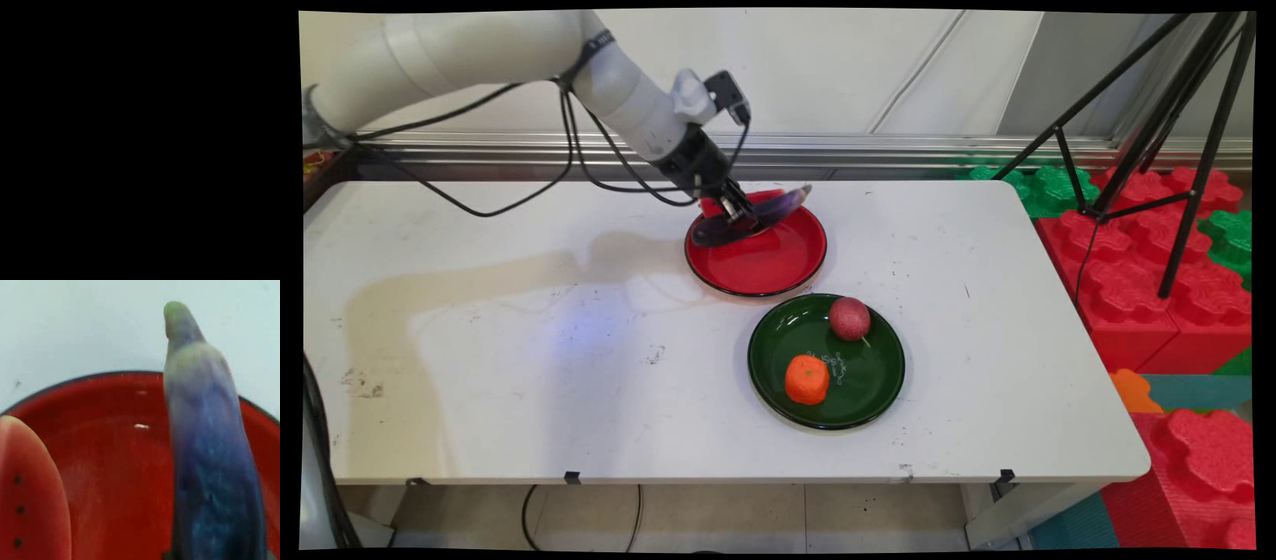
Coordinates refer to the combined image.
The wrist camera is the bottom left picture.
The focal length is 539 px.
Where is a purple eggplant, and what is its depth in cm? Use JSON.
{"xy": [215, 505], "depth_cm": 15.2}
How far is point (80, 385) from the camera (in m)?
0.314
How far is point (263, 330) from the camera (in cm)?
35.6
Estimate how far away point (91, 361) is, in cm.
35.8
